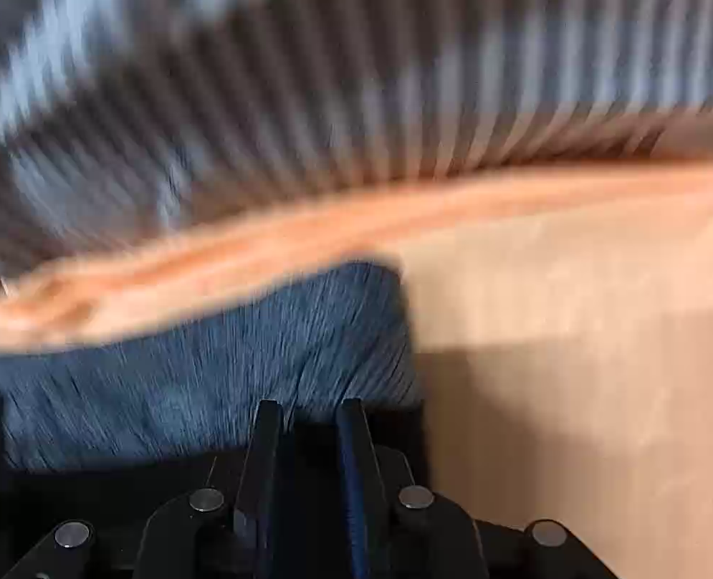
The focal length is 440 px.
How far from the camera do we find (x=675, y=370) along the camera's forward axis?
123 millimetres

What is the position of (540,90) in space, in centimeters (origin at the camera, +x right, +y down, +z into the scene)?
(6.5, -6.8, 13.1)

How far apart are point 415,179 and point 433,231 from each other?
0.082 feet

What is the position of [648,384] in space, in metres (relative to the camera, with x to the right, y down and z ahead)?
(0.102, 0.031, 0.125)

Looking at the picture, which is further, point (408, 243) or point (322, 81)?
point (408, 243)

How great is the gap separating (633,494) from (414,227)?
5.09 inches

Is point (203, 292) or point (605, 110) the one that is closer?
point (605, 110)

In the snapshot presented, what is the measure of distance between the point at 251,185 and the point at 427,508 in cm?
14.4

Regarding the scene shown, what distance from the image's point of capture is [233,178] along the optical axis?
17.2cm

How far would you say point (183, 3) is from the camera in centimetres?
9.8

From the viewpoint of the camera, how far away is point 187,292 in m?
0.199

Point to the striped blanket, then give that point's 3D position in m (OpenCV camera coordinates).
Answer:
(317,30), at (-0.009, -0.075, 0.112)

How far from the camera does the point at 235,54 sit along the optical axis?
0.382ft

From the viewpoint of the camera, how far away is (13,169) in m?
0.150

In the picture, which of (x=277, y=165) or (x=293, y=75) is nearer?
(x=293, y=75)

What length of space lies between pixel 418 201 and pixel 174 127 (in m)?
0.096

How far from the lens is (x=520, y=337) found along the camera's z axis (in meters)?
0.146

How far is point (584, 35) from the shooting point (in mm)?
106
